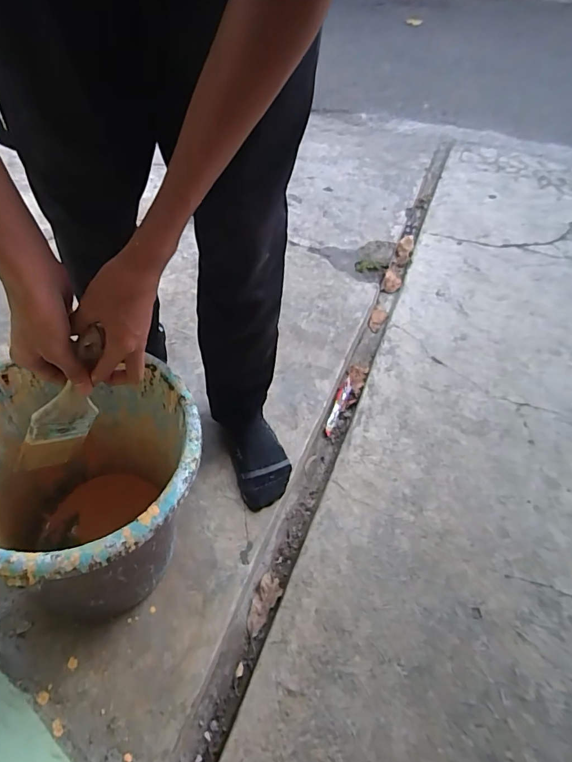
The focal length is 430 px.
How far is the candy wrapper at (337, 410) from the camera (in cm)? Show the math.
Edges: (350, 378), (325, 436)
Physical size across the line of sight ≈ 14.8 cm
Size in the image = sqrt((350 - 325)^2 + (436 - 378)^2) = 63 px
Depth = focal length * physical size / size in the image = 430 * 14.8 / 63 = 101.0 cm
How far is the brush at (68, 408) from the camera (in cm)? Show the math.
Edges: (103, 336), (22, 469)
Physical size across the line of sight ≈ 17.0 cm
Size in the image = sqrt((103 - 22)^2 + (469 - 336)^2) = 156 px
Depth = focal length * physical size / size in the image = 430 * 17.0 / 156 = 46.9 cm
